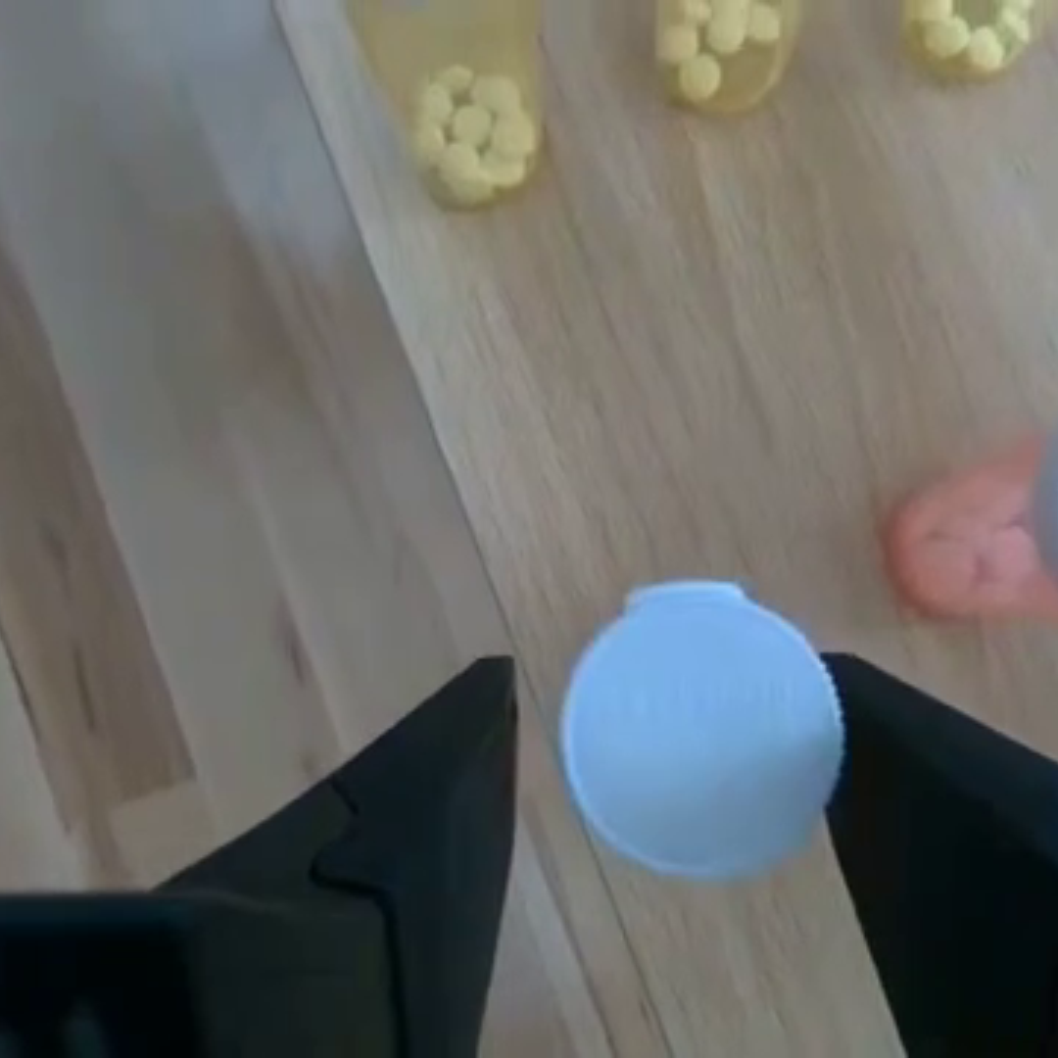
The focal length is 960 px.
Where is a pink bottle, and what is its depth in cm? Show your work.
Pixel: (703, 730)
Edges: (581, 654), (819, 817)
Span in the image = sqrt((819 - 581)^2 + (817 - 654)^2) = 288 px
Actual span ≈ 2.6 cm
Distance = focal length * actual span / span in the image = 960 * 2.6 / 288 = 8.7 cm
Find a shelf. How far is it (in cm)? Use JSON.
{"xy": [809, 383], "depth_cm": 15.6}
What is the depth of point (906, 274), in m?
0.16
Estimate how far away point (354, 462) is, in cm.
30.0
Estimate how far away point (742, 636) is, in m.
0.09
